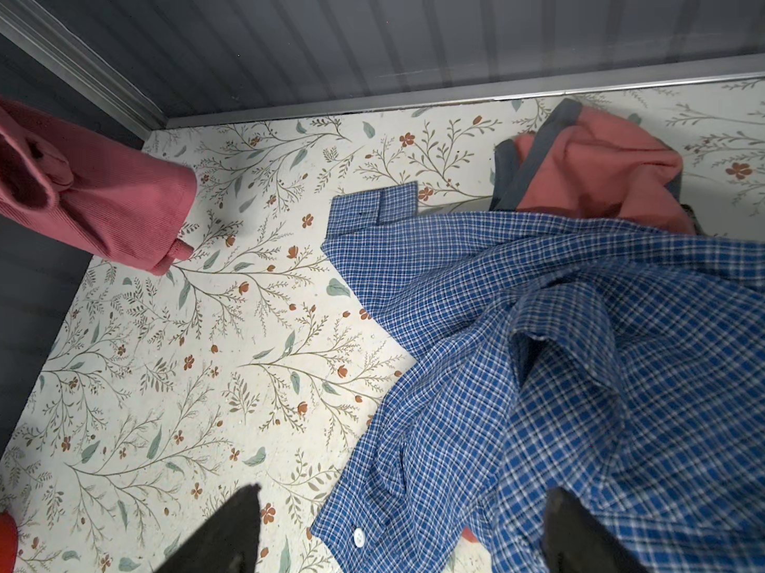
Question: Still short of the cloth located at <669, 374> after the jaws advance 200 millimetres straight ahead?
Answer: No

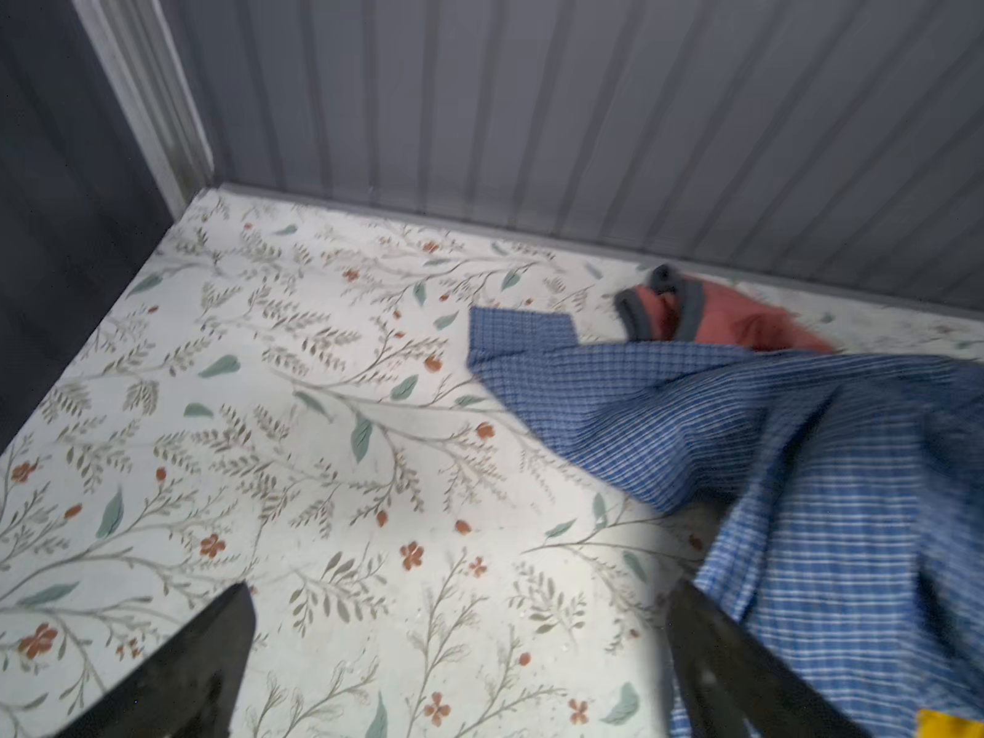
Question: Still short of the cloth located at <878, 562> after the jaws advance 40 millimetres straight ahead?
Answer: Yes

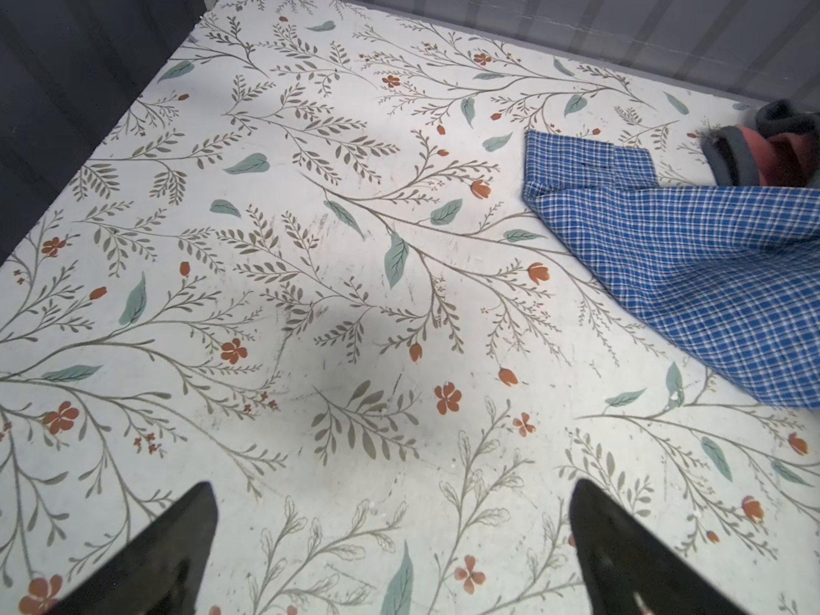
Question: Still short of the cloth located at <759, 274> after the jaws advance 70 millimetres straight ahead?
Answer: Yes

